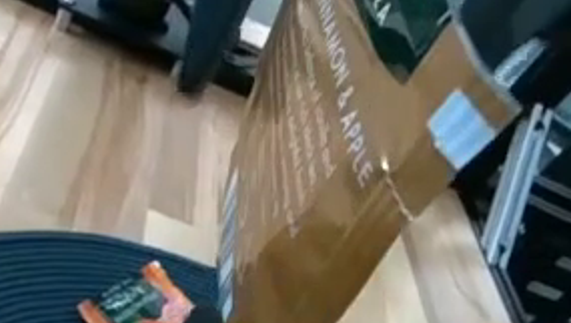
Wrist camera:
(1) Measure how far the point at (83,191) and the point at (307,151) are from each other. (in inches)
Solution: roughly 13 in
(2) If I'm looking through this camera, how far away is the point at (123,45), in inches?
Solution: 22 in or so.
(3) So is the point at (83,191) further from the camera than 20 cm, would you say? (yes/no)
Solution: yes
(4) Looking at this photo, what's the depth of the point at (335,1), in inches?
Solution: The camera is 4 in from the point at (335,1).
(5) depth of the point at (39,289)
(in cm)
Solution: Around 32 cm.
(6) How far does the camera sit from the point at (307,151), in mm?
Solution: Close to 85 mm.
